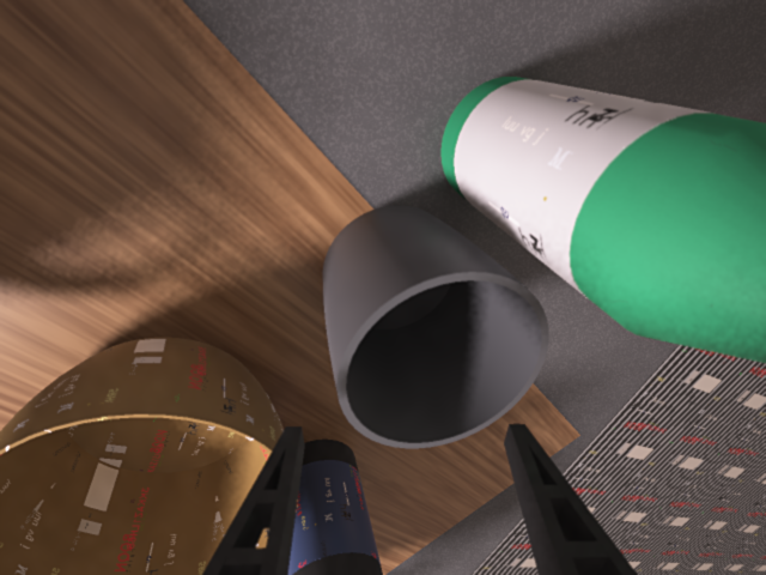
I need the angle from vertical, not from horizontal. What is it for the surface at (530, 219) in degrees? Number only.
0
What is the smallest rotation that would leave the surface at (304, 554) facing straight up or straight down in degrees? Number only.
90
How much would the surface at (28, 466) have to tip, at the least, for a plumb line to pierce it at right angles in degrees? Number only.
74
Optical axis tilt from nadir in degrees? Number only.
34
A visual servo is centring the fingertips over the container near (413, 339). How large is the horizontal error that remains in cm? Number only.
2.2
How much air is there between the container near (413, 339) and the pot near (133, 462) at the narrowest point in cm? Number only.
3.5
